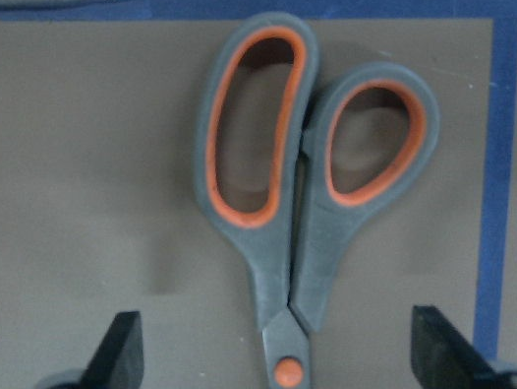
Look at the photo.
Q: side-to-side offset of the scissors at (286, 212) from fingertips
A: 0.3 cm right
